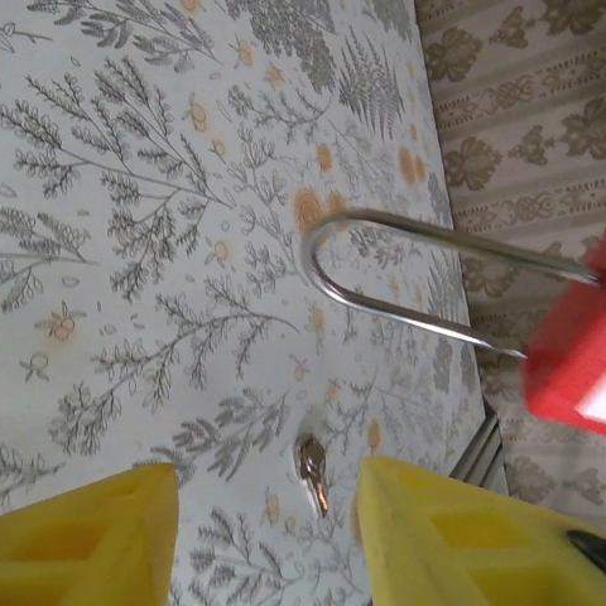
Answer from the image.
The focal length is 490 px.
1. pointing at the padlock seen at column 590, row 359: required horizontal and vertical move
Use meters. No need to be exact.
right by 0.06 m; up by 0.02 m
